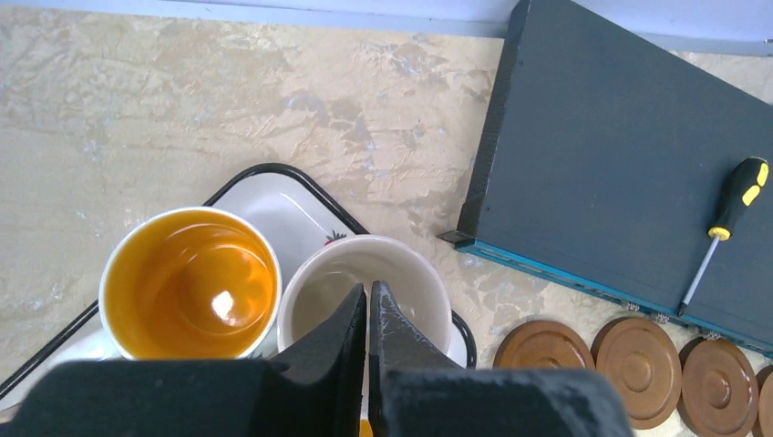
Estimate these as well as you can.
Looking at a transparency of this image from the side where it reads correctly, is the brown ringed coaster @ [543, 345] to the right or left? right
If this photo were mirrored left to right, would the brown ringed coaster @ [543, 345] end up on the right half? no
